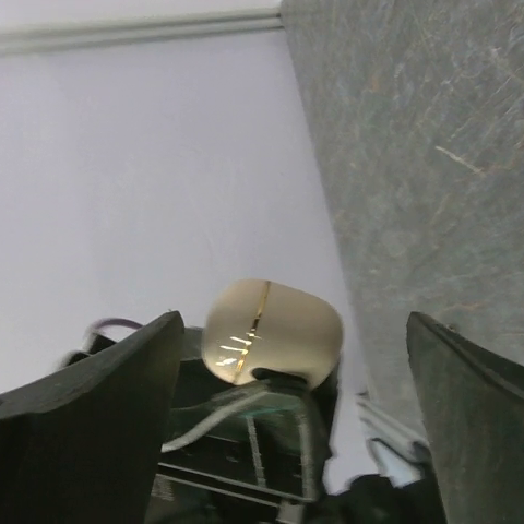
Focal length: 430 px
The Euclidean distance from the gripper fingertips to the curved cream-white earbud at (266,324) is 1.9 centimeters.
